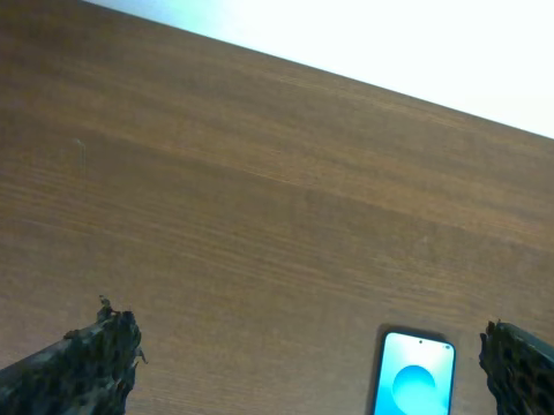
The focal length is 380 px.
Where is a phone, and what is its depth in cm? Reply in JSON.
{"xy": [413, 382], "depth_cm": 36.5}
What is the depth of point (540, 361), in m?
0.075
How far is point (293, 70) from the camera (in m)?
0.445
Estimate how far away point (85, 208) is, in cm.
37.0
